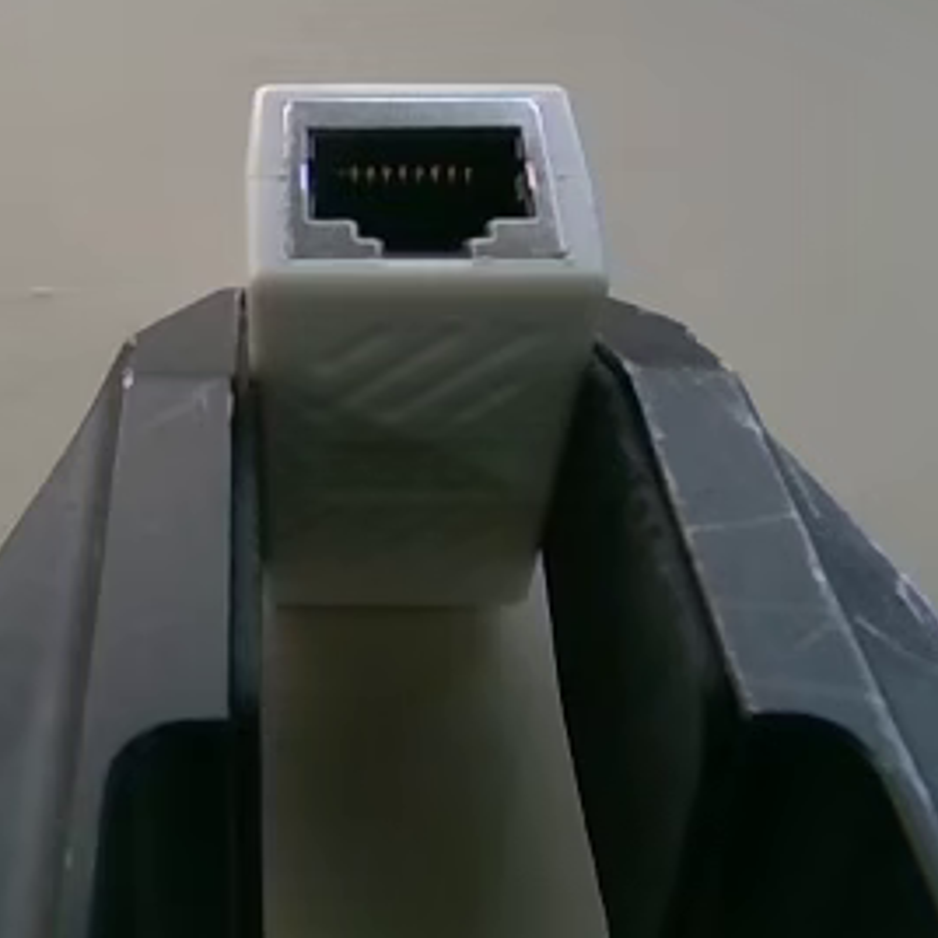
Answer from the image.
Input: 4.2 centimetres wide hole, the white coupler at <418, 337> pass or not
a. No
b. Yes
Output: b. Yes
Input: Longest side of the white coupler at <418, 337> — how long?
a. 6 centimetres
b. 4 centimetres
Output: b. 4 centimetres
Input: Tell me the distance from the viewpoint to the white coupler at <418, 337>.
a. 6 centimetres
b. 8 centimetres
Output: b. 8 centimetres
